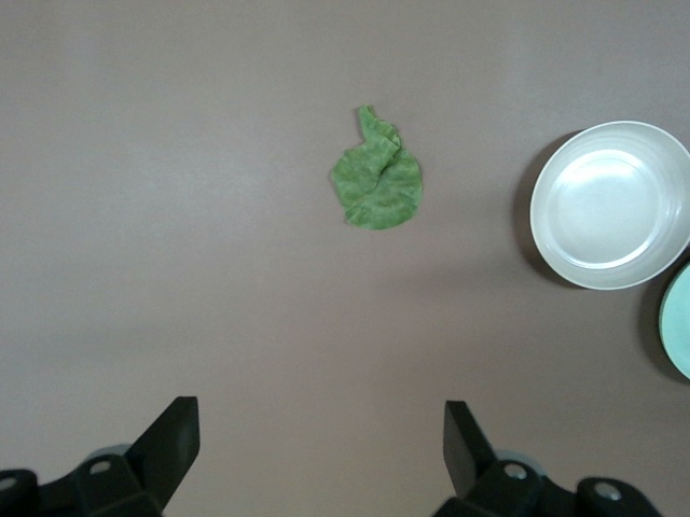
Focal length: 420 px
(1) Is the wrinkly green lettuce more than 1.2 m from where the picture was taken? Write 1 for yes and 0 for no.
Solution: 0
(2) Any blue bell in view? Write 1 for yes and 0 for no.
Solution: 0
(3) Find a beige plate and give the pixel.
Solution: (612, 205)
